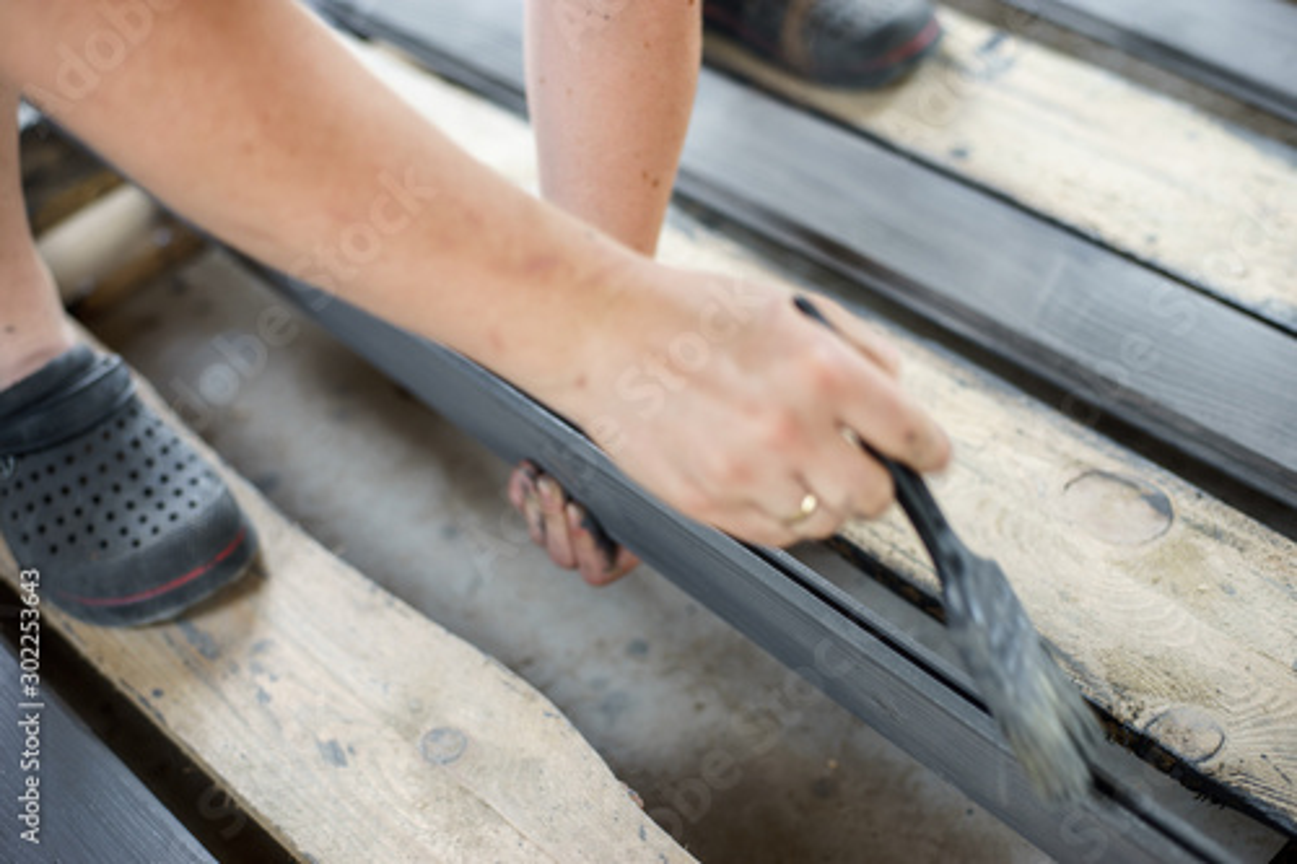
how about the paintbrush at pixel (1002, 644), is it farther than 1.2m from the camera No
Give me the range from the camera to pixel (600, 123). Report lengths in metres. Round it. 0.87m
please estimate depth for pixel (286, 626)
Report lengths in metres. Round it. 0.91m
Estimate the camera's range to pixel (535, 351). Report lengths in metres. Round it. 0.68m
In this picture, how far from the camera is pixel (1041, 291) in metres? Round it. 1.00m
I'm wondering how far pixel (1041, 291) is from the paintbrush at pixel (1002, 644). Report lengths in metres. Round it. 0.38m
Distance from pixel (535, 351) to pixel (286, 626) in metres? Round it. 0.30m
